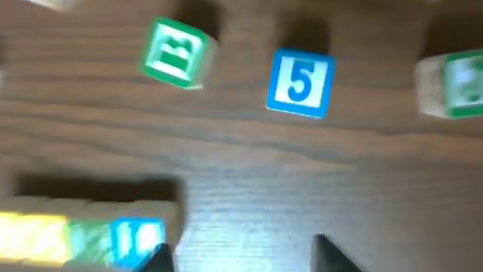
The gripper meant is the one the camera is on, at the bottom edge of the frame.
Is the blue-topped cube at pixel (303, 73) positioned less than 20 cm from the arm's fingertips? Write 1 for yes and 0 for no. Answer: 1
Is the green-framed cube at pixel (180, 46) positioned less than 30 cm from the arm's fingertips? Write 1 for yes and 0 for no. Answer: 1
